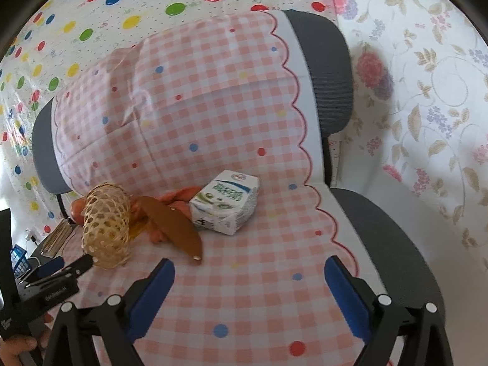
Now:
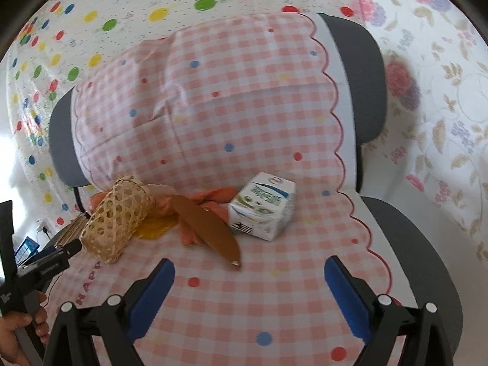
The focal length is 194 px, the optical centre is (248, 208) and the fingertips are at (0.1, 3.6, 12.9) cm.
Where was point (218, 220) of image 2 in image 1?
[184, 218]
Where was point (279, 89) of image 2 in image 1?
[239, 87]
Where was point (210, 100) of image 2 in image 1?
[174, 104]
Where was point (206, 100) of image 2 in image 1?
[169, 103]
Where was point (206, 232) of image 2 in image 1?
[172, 230]
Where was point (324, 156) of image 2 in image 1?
[288, 150]
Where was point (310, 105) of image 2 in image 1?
[270, 100]
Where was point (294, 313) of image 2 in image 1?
[251, 306]
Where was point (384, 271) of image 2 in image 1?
[349, 262]
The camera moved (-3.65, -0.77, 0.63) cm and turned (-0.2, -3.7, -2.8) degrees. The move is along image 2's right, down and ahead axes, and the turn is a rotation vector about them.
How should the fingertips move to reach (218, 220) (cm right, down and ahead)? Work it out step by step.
Match in image 1: (184, 218)
Lens distortion: too large to triangulate
Depth by eye ≈ 27.8 cm
Right of the camera = (x - centre x) * depth / focal length = (218 - 248) * 27.8 / 194 = -4.3 cm
Down from the camera = (y - centre y) * depth / focal length = (220 - 208) * 27.8 / 194 = 1.7 cm
From the fingertips = (right, down, depth) - fingertips = (-4.3, 1.7, 27.8) - (0.1, 3.6, 12.9) = (-4.4, -1.9, 14.9) cm
Between the fingers? no
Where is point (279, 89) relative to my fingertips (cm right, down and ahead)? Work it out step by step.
Match in image 1: (239, 87)
Lens distortion: too large to triangulate
Depth by eye ≈ 25.8 cm
Right of the camera ≈ 4.9 cm
Down from the camera ≈ -18.5 cm
From the fingertips = (right, down, depth) - fingertips = (4.9, -18.5, 25.8) - (0.1, 3.6, 12.9) = (4.8, -22.1, 12.9) cm
Between the fingers? no
